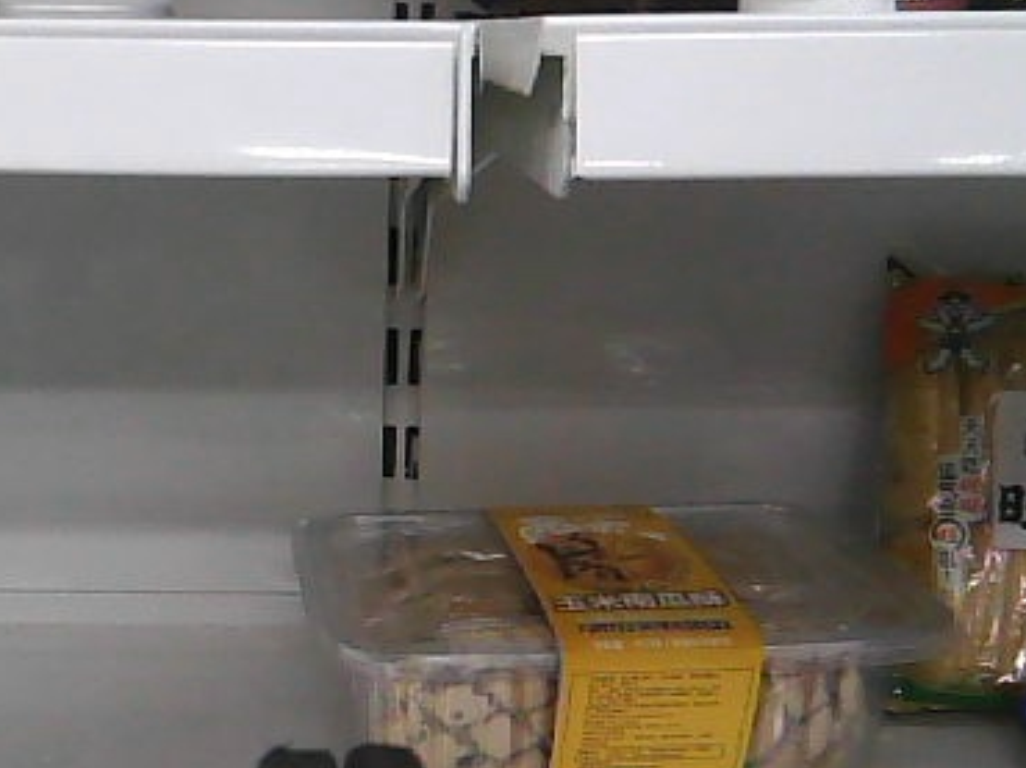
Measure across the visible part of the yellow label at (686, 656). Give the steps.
Physical size ≈ 7.1 cm
Opposite edges: (562, 676), (762, 645)
Size in the image = sqrt((762 - 562)^2 + (676 - 645)^2) = 202 px
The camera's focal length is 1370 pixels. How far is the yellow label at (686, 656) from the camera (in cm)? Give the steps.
Distance from the camera = focal length * physical size / size in the image = 1370 * 7.1 / 202 = 48.2 cm
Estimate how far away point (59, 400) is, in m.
0.677
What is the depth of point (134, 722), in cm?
61.5
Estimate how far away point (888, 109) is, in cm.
26.7
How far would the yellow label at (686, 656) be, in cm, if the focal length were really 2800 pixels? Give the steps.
Distance from the camera = focal length * physical size / size in the image = 2800 * 7.1 / 202 = 98.4 cm
